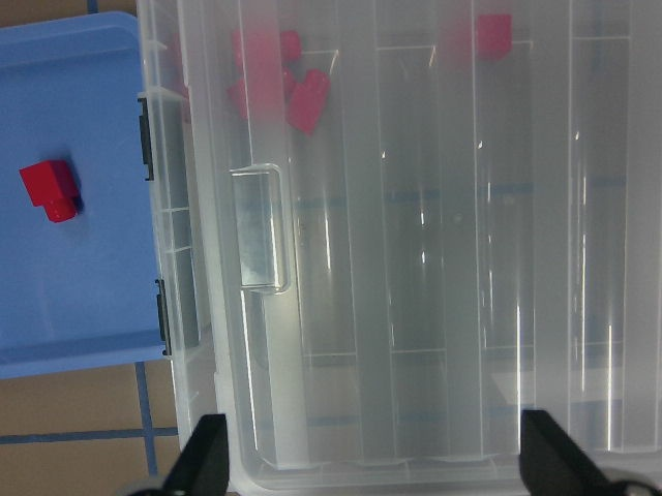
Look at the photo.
Operator: left or right of the gripper, the red block at (49, 181)?
Robot: Hmm, left.
Operator: In the approach direction, what's the distance between the fingertips and the red block at (49, 181)?
Robot: Estimated 30.3 cm.
